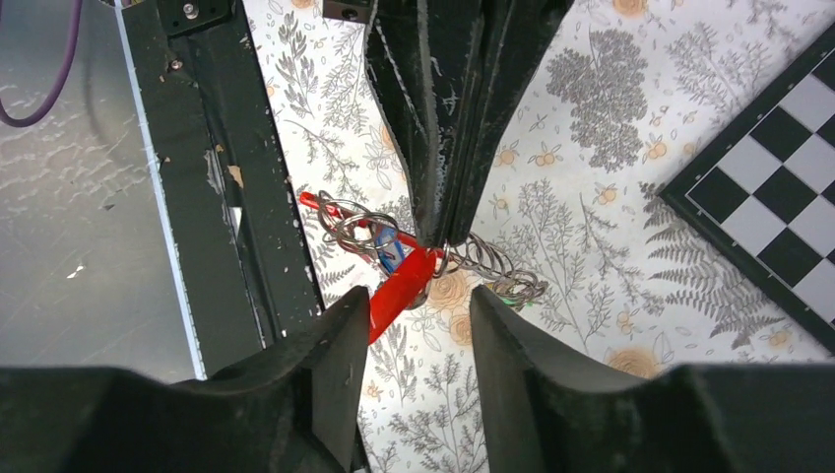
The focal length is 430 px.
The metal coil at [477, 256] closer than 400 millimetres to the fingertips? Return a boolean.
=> true
